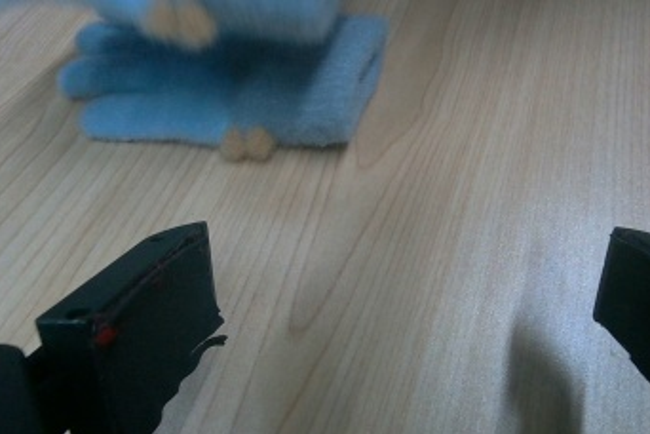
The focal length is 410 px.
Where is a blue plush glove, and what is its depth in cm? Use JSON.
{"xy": [249, 94], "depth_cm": 14.5}
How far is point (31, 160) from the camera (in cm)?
15.0
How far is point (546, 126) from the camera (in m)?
0.148
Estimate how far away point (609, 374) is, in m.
0.107
